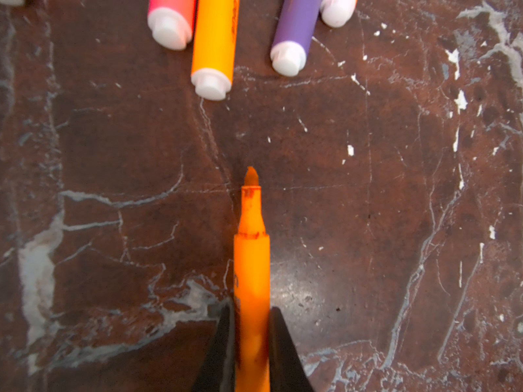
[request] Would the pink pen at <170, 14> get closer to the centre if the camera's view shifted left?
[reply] yes
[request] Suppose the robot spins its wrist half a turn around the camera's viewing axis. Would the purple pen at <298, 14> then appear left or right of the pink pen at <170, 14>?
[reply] left
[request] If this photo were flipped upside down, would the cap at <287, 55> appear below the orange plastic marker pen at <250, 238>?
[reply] yes
